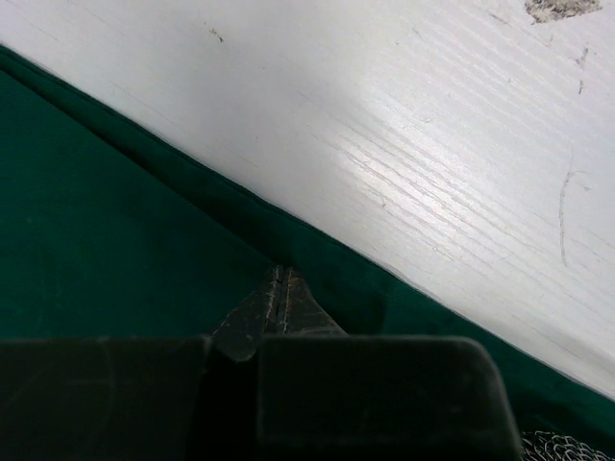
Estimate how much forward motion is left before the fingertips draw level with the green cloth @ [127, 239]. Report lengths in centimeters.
Approximately 1.6cm.

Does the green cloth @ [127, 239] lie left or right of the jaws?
Left.

